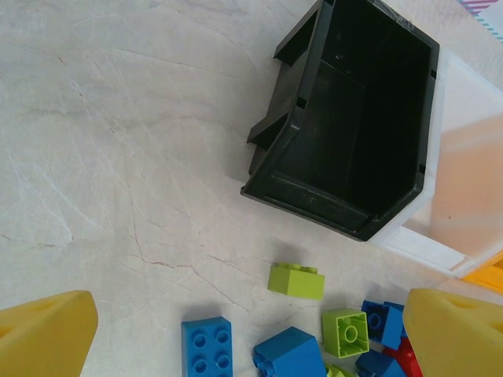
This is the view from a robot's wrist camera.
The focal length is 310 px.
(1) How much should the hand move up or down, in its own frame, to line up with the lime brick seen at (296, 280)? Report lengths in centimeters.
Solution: Down 9 centimeters
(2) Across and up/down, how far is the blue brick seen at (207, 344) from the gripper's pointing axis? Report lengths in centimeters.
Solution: Left 3 centimeters / down 11 centimeters
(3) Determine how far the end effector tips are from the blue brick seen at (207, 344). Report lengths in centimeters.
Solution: Roughly 13 centimeters
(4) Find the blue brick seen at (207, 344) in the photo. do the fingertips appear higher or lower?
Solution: Higher
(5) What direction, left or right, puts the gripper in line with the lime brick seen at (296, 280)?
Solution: Right
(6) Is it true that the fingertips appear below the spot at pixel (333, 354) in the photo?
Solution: No
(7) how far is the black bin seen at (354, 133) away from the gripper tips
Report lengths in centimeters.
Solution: Roughly 26 centimeters
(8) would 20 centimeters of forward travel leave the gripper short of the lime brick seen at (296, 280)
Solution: No
